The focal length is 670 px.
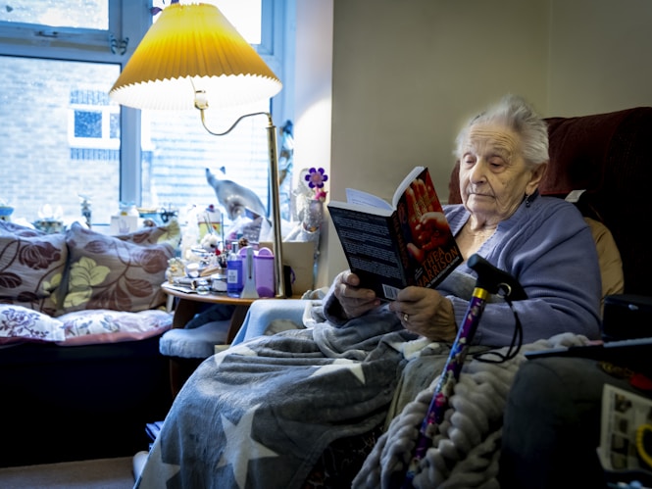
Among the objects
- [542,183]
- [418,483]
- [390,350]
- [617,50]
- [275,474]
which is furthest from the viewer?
[617,50]

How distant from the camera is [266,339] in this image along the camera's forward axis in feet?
5.09

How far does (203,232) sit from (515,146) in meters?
1.75

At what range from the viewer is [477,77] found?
7.89 feet

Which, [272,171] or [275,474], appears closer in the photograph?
[275,474]

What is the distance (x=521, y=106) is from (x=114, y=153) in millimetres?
2179

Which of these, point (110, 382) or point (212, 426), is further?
point (110, 382)

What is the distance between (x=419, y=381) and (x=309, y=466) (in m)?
0.25

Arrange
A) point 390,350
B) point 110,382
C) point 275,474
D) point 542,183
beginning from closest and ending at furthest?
point 275,474, point 390,350, point 542,183, point 110,382

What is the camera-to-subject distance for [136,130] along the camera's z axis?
3.15 meters

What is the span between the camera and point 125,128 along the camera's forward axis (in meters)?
3.13

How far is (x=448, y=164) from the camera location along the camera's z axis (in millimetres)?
2395

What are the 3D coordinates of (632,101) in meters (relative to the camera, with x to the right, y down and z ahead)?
(0.92, -0.43, 2.00)

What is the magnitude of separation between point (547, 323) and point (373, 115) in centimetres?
122

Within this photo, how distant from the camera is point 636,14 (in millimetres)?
1983

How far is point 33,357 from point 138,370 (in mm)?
381

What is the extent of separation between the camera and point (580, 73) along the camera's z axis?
226 centimetres

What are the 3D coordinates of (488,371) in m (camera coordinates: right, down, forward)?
(0.25, 0.19, 1.02)

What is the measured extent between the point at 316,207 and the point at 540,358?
4.99 ft

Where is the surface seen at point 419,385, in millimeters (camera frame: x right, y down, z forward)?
(169, 255, 1207)

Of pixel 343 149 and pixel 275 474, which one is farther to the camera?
pixel 343 149

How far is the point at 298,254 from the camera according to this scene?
2332mm

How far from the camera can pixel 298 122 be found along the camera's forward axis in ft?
8.75
